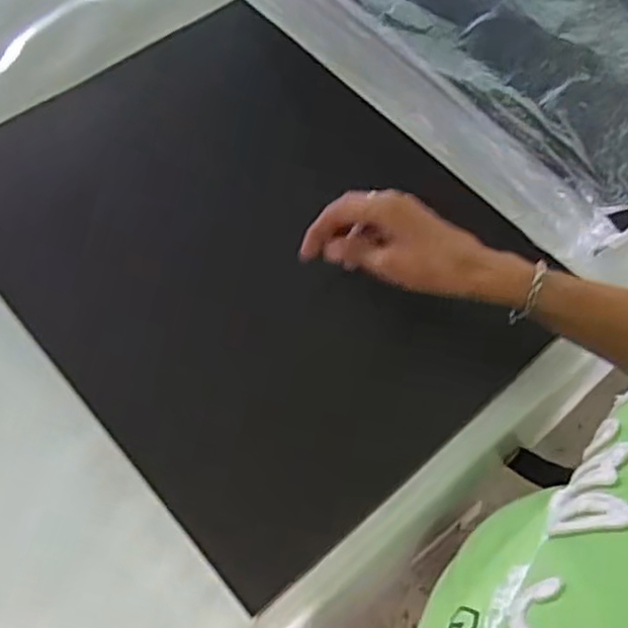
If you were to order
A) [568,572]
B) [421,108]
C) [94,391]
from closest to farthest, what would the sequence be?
[568,572], [94,391], [421,108]

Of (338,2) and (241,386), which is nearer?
(241,386)

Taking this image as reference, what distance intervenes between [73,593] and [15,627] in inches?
1.61

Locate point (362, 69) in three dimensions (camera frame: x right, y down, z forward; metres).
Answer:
(0.052, -0.252, 0.734)

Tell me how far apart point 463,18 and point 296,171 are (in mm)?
234

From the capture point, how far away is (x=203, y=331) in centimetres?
63.0

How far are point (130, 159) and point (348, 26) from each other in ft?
0.886

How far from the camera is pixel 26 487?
57.3 cm

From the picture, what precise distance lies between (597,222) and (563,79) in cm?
16.5

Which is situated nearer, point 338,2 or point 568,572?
point 568,572

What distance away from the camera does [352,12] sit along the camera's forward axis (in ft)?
2.394

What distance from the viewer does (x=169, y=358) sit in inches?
24.71

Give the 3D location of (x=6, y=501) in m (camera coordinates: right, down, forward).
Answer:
(-0.228, 0.140, 0.570)

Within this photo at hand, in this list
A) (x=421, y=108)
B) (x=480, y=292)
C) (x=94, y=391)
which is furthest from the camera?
(x=421, y=108)

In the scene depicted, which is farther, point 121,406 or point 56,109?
point 56,109

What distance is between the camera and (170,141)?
79.0 centimetres

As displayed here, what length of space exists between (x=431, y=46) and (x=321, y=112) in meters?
0.130

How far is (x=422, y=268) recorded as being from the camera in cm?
48.8

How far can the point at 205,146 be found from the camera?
0.791m

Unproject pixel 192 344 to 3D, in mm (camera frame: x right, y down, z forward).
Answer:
(-101, 25, 630)

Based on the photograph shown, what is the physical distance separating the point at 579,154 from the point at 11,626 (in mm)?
588

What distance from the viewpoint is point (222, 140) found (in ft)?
2.581

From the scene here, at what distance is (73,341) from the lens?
61.4cm
